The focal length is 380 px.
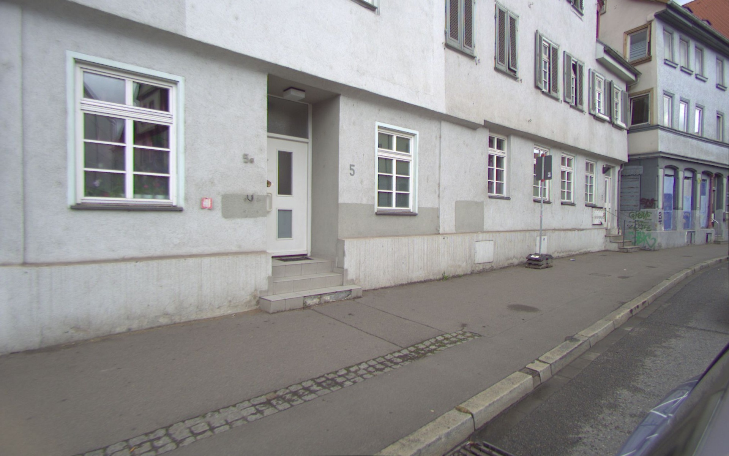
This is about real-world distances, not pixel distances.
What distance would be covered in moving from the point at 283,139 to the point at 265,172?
143 centimetres

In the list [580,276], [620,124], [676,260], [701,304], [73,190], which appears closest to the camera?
[73,190]

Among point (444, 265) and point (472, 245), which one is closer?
point (444, 265)

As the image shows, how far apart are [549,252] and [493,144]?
319cm

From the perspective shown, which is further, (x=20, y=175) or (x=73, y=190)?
(x=73, y=190)

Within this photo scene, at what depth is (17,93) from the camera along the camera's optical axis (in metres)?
3.93

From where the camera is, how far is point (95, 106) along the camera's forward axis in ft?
14.5

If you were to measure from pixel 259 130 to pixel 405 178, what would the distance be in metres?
3.31

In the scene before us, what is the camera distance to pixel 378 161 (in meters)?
7.27

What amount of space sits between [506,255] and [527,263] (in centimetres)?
96

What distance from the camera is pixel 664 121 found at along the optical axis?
15.5 meters

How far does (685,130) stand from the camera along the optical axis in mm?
16515

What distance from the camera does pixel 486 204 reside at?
376 inches

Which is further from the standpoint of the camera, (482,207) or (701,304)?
(482,207)

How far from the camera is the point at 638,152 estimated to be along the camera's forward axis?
52.7ft

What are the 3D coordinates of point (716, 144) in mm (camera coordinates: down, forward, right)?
(-3639, 18135, 17155)

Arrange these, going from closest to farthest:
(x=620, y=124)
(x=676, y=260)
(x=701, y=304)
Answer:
(x=701, y=304)
(x=676, y=260)
(x=620, y=124)

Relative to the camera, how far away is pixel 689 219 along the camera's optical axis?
17.3 m

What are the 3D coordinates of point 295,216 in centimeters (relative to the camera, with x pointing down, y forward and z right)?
(-13, 712, -120)

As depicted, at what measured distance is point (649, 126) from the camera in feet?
51.7

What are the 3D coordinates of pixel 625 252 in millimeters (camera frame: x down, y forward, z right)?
(993, 13691, 9647)

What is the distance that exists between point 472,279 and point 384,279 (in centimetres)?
214

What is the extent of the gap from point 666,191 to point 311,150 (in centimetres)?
1606
